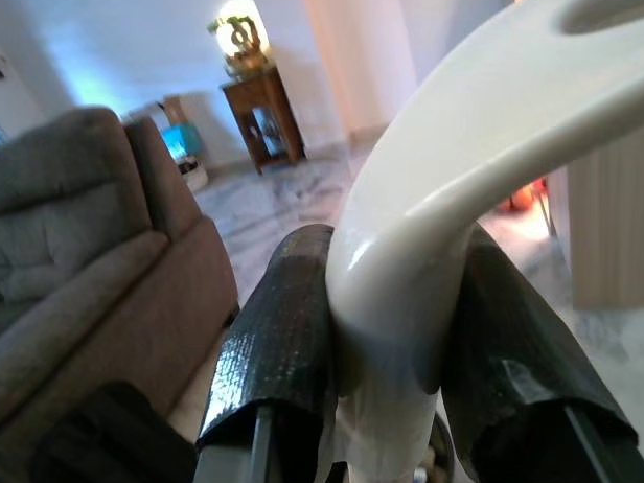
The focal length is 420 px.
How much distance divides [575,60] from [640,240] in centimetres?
120.8

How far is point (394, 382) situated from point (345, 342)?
1.2 centimetres

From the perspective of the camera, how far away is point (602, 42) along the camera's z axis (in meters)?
0.066

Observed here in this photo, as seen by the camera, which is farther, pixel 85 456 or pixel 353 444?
pixel 85 456

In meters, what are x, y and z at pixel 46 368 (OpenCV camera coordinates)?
(-0.596, 0.275, 0.919)

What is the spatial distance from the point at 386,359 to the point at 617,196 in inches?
45.25

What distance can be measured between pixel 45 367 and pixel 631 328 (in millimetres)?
1389

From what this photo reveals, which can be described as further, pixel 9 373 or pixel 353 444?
pixel 9 373

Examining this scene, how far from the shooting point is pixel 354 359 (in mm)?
69

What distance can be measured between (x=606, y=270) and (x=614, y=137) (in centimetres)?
124.1

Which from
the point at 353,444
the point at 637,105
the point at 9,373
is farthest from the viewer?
the point at 9,373

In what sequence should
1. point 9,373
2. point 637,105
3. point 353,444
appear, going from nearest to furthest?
point 637,105 → point 353,444 → point 9,373

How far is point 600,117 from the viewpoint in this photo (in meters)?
0.062

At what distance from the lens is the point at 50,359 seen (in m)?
0.930

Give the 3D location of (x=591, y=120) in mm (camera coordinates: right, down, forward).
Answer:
(40, -18, 63)

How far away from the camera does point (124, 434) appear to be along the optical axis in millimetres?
967

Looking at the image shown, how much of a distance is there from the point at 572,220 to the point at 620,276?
212 millimetres

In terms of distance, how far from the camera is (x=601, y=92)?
6.1 centimetres

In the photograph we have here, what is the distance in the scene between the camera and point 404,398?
76 millimetres

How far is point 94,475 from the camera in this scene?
2.973 ft

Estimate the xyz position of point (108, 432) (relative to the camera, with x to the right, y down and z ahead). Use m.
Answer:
(-0.479, 0.427, 0.951)

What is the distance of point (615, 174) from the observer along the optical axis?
0.964 metres

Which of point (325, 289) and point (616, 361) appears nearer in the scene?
point (325, 289)
